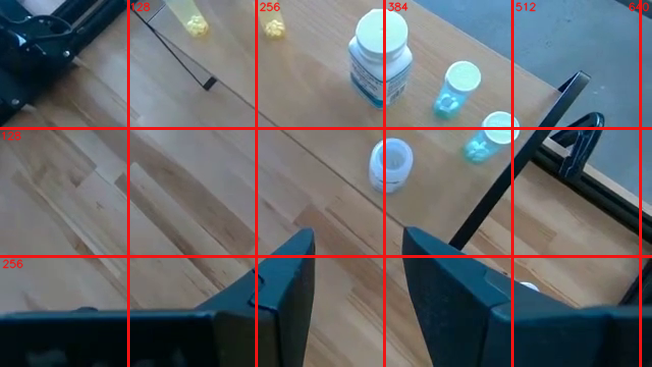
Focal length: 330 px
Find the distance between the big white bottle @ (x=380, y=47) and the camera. About 247mm from the camera.
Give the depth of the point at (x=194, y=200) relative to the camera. It's 473mm away.
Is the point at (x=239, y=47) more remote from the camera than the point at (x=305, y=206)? No.
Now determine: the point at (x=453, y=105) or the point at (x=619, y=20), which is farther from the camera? The point at (x=619, y=20) is more distant.
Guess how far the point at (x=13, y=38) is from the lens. 487mm.
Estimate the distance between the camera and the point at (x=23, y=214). The point at (x=23, y=214) sits about 487mm away.
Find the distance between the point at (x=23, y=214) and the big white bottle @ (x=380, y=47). The distance is about 572mm.
